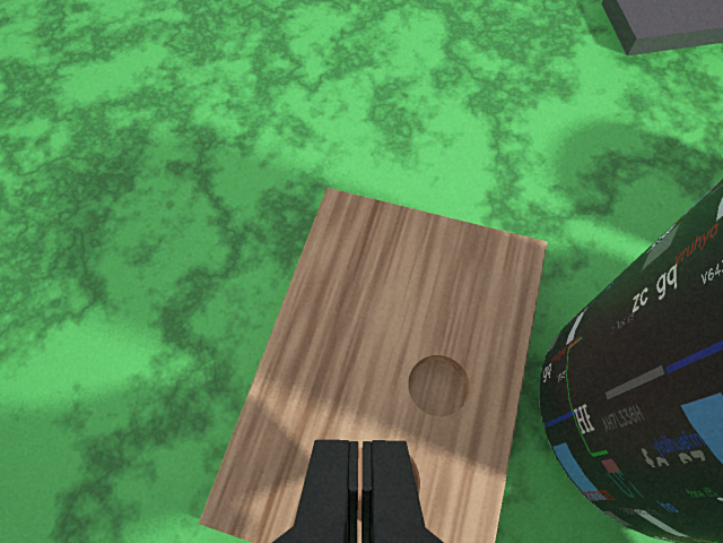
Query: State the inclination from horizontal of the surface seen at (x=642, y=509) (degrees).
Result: 90 deg
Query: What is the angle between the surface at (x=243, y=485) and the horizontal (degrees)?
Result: 0 deg
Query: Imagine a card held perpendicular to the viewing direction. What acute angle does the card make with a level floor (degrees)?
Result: 24 deg
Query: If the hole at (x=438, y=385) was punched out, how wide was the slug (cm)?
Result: 2 cm
